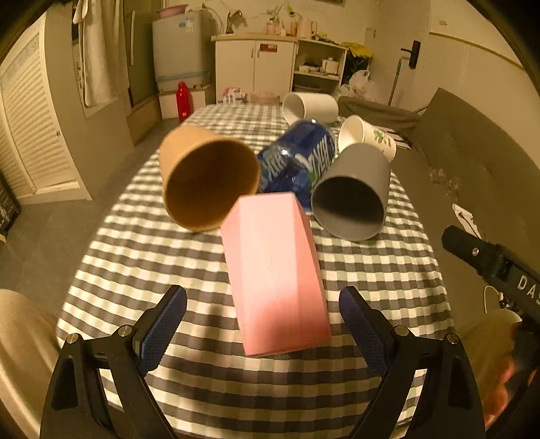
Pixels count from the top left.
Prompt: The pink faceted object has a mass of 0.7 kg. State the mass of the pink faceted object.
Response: 0.7 kg

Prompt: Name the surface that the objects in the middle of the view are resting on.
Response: They are on a table covered with a black and white checked cloth.

Prompt: Estimate the camera's range to the point located at x=111, y=189. Roughly is fine.
Response: around 39 inches

Prompt: How much distance separates the camera from pixel x=173, y=69? Roughly is fine.
Response: around 51 inches

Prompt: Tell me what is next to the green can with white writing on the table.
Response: The can with white writing is dark blue, not green, and it lies between an orange-tan cup and a grey cup.

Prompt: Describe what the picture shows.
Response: Several cups and cylindrical objects, some lying on their sides, are on a covered table in a room, with black gripper fingers at the edges of the view.

